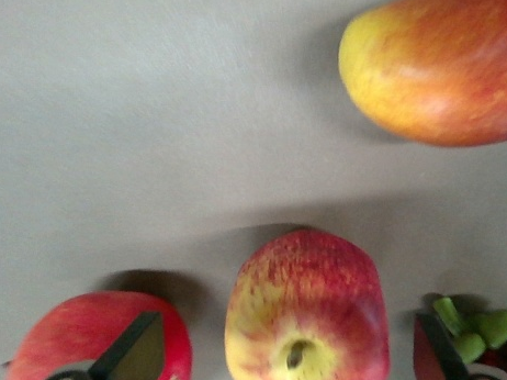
(1) If we only count the gripper's forward direction, how far is the plain red round fruit at [80, 343] from the fingertips (mm)?
Solution: 13 millimeters
(2) How far apart are the fingertips and the apple at [306, 324] (mm)?
Solution: 12 millimeters
(3) what's the side-to-side gap from the fingers to the plain red round fruit at [80, 343]
Answer in mm.
Solution: Left by 89 millimeters
(4) In the wrist camera's image, what's the vertical gap between the plain red round fruit at [80, 343] and the gripper's pointing direction (mm)?
Solution: Down by 10 millimeters
